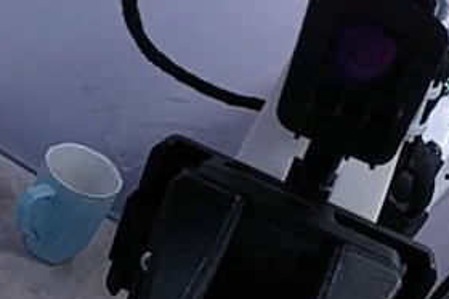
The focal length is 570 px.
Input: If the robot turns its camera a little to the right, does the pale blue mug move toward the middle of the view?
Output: No
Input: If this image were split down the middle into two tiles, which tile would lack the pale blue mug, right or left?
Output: Right
